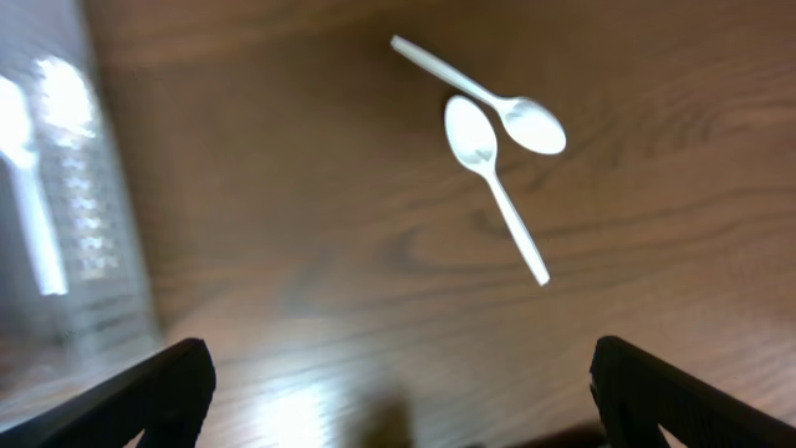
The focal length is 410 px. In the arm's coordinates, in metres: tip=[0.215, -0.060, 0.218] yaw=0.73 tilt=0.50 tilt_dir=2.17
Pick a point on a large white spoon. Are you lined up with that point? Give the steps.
Large white spoon: pixel (20, 157)
Spot straight below the gripper: (374, 283)
Error right in the image ≈ -0.272 m
Error up in the image ≈ 0.095 m
Image right, in the arm's axes = (cos(yaw), sin(yaw)) = (cos(0.73), sin(0.73)) = (0.745, 0.667)
Image up, in the arm's axes = (-sin(yaw), cos(yaw)) = (-0.667, 0.745)
Move = error right * image right + error up * image up = -0.272 * (0.745, 0.667) + 0.095 * (-0.667, 0.745) = (-0.266, -0.111) m
Target = tip + move = (0.215, -0.060) + (-0.266, -0.111) = (-0.051, -0.171) m
Length of the move = sqrt((-0.266)^2 + (-0.111)^2) = 0.288 m
Lined up (within 0.02 m)? 0.288 >= 0.02, so no
